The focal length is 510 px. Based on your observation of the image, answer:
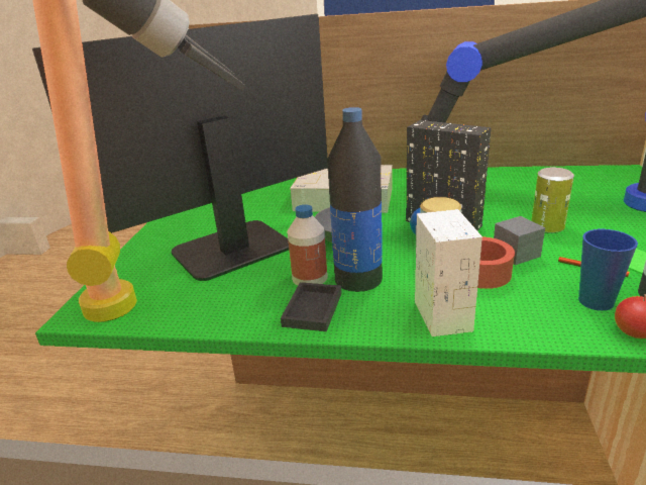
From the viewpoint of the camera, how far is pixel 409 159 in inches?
41.99

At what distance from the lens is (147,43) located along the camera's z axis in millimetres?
664

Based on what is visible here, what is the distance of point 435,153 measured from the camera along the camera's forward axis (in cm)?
102.5

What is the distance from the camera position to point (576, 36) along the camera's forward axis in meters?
1.026

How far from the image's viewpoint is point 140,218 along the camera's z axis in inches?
36.64

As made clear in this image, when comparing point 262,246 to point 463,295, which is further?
point 262,246

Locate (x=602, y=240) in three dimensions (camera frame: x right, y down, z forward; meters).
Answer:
(0.446, -0.002, 0.813)

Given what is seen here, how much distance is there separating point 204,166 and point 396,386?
119.5cm

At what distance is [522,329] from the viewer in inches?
30.66

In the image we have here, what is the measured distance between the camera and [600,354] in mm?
721

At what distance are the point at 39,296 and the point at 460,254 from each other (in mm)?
2511

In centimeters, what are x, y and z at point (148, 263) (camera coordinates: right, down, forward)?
(-36.0, 4.3, 104.5)

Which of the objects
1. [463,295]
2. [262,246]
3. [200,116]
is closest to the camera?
[463,295]

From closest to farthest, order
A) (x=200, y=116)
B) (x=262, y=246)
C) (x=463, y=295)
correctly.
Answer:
1. (x=463, y=295)
2. (x=200, y=116)
3. (x=262, y=246)

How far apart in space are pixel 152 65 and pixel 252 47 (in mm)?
190

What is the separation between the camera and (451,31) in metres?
1.262

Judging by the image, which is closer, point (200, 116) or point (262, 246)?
point (200, 116)

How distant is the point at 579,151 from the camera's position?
1.354m

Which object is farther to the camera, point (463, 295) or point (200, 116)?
point (200, 116)

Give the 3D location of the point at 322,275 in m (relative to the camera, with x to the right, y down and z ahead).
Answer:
(-0.001, 0.060, 0.925)

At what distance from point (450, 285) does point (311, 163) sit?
0.487m

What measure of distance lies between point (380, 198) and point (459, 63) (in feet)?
1.513

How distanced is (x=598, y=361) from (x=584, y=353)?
0.021m
